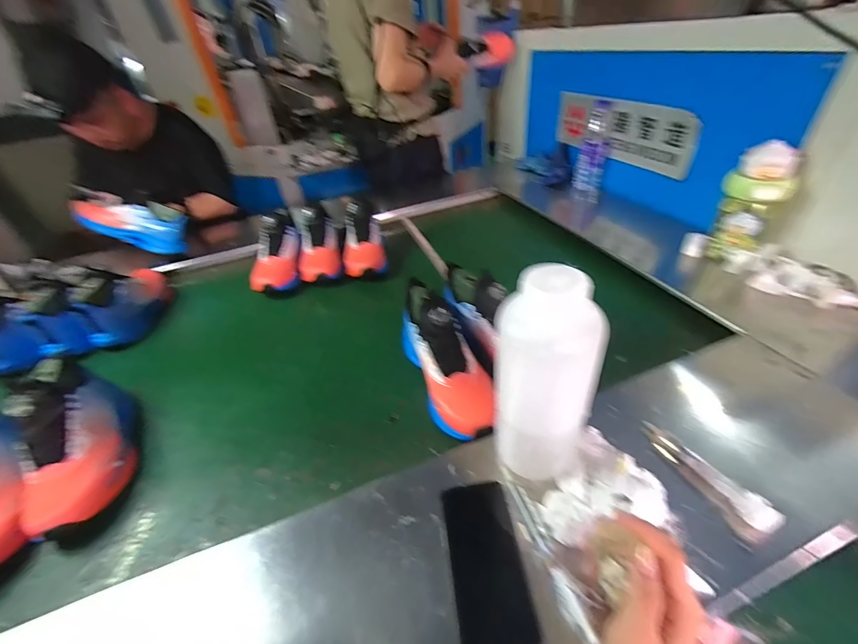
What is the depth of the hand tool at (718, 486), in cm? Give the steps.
Opposite edges: (644, 422), (764, 540)
Actual size across the line of sight ~ 18.9 cm
Size in pixels = sqrt((764 - 644)**2 + (540 - 422)**2) = 168 px
Focal length ~ 360 px
Distance = focal length * actual size / size in pixels = 360 * 18.9 / 168 = 40.5 cm
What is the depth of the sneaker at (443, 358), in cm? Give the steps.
Opposite edges: (413, 277), (478, 436)
Actual size across the line of sight ~ 25.9 cm
Size in pixels = sqrt((478 - 413)**2 + (436 - 277)**2) = 172 px
Distance = focal length * actual size / size in pixels = 360 * 25.9 / 172 = 54.2 cm
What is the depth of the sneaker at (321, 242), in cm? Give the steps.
Opposite edges: (313, 202), (322, 281)
Actual size across the line of sight ~ 19.6 cm
Size in pixels = sqrt((322 - 313)**2 + (281 - 202)**2) = 80 px
Distance = focal length * actual size / size in pixels = 360 * 19.6 / 80 = 88.2 cm
